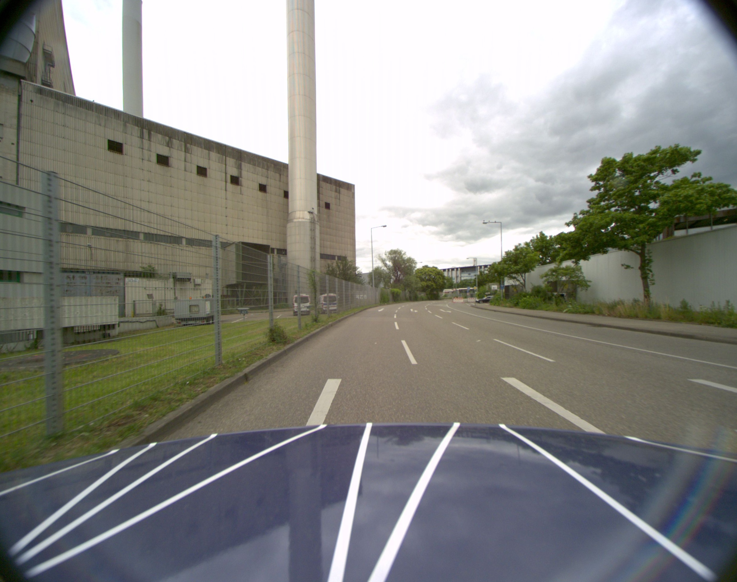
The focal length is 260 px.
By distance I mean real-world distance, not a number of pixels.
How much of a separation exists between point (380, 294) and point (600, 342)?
33273 millimetres

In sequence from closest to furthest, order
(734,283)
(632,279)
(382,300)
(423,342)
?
1. (423,342)
2. (734,283)
3. (632,279)
4. (382,300)

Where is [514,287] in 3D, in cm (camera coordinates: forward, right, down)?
(3379, 1891, -80)

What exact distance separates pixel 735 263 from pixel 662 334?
24.5 feet

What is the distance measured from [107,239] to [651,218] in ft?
179

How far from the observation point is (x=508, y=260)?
95.4 ft

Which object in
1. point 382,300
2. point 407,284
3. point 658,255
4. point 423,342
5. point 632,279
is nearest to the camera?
point 423,342

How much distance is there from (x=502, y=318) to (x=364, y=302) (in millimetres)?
14999

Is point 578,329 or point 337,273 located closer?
point 578,329

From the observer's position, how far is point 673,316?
1211 cm

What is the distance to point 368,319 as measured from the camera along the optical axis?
17.1 metres

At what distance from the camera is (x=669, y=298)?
50.2ft

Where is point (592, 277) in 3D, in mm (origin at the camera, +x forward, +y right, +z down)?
(21435, 18476, -1334)

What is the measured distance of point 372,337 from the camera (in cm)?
1011

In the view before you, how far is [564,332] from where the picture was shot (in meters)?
11.2

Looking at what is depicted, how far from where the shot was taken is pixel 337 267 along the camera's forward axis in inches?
2178

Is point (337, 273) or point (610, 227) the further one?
point (337, 273)

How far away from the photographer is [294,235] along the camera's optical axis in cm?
4649

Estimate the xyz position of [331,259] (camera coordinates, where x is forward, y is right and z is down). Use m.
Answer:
(60.35, -9.01, -8.09)

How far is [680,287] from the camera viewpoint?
14633mm

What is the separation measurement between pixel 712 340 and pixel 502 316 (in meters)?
11.9

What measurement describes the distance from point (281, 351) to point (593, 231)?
17.1 m

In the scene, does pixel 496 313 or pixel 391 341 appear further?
pixel 496 313
